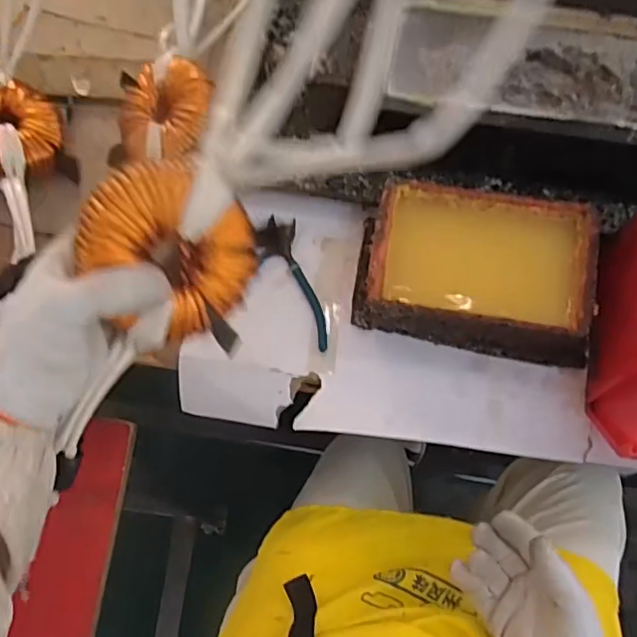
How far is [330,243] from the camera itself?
2.117 ft

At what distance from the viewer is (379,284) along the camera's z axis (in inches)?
21.73

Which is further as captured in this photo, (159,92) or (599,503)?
(159,92)

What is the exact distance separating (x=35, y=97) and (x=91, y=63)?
0.076 metres

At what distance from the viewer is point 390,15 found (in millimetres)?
358

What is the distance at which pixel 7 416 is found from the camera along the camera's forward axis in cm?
35.3

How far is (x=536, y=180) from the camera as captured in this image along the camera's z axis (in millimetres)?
653

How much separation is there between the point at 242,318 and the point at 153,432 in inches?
33.63

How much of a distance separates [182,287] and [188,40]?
38.3cm

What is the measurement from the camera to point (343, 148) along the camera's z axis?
36.1cm

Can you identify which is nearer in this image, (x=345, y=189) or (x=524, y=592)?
(x=524, y=592)

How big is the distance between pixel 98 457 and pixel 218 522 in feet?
2.060

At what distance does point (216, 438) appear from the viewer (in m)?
1.371

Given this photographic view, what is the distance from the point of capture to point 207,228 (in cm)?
39.0

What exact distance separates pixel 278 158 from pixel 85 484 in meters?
0.414

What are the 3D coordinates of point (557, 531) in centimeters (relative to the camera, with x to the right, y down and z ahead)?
(24.7, 22.1, 57.4)

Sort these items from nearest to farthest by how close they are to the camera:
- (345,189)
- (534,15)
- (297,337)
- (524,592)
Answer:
(534,15) → (524,592) → (297,337) → (345,189)

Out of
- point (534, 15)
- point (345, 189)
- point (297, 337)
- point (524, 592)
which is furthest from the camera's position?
point (345, 189)

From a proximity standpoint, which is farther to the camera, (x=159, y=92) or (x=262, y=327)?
(x=159, y=92)

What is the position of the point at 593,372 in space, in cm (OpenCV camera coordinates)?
(27.2, 5.8, 58.0)

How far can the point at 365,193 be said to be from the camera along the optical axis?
66.3 centimetres

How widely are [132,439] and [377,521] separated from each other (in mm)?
286

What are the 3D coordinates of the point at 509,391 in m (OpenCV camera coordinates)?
(0.187, 0.075, 0.571)
